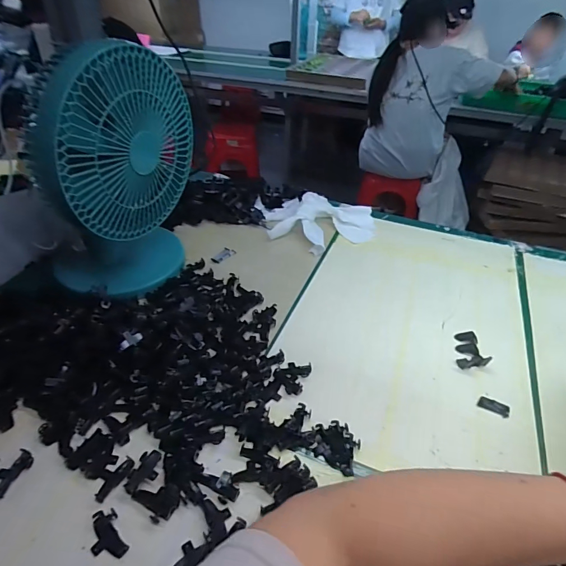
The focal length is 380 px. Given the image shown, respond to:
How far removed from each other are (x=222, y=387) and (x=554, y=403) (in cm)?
40.2

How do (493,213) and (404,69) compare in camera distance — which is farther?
(493,213)

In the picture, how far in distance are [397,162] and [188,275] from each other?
1.603 m

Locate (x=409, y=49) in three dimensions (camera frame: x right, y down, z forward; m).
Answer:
(0.571, -1.057, 1.736)

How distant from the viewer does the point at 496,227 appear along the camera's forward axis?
6.803 feet

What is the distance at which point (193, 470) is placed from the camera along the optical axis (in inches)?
14.72

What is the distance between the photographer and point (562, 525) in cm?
23.6

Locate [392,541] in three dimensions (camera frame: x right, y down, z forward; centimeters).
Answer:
(6.6, 15.5, 23.1)

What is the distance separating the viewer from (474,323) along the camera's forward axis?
57.0 centimetres

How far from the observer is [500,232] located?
207.5cm

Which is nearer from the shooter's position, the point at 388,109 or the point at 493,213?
the point at 388,109

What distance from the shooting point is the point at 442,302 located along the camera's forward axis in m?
0.607

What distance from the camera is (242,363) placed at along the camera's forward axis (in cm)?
47.8

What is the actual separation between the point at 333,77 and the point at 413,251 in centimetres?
193.7

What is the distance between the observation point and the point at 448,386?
478 millimetres

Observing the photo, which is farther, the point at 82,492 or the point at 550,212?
the point at 550,212

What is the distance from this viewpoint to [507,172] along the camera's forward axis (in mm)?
2056

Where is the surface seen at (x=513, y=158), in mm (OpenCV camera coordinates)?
(1273, -687, 2128)

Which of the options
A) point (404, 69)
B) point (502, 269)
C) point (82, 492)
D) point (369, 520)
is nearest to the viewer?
point (369, 520)

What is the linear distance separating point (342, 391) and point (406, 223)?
48.0cm

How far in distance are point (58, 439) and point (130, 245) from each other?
32.5cm

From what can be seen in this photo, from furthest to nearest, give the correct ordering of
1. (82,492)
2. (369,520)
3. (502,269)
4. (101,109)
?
1. (502,269)
2. (101,109)
3. (82,492)
4. (369,520)

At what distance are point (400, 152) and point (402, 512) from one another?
1892mm
